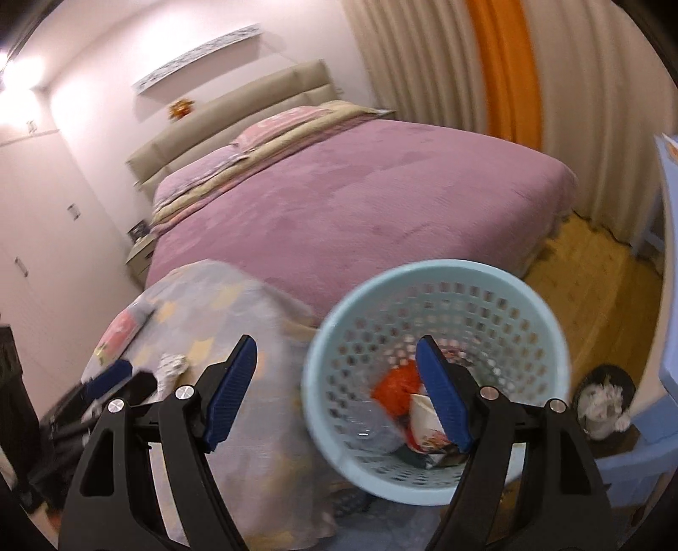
Between the spot at (x=402, y=471) and the spot at (x=267, y=143), the one that lies farther from the camera is the spot at (x=267, y=143).
The straight-line distance between the spot at (x=436, y=153) and the spot at (x=402, y=471) is 106.8 centimeters.
Of the spot at (x=168, y=384) and the spot at (x=461, y=104), the one sitting further away is the spot at (x=461, y=104).
Comparing the spot at (x=436, y=153) and the spot at (x=499, y=313), the smaller distance from the camera belongs to the spot at (x=499, y=313).
The 3D distance between the spot at (x=168, y=384) and the spot at (x=499, y=313) comes to 44.0 centimeters.
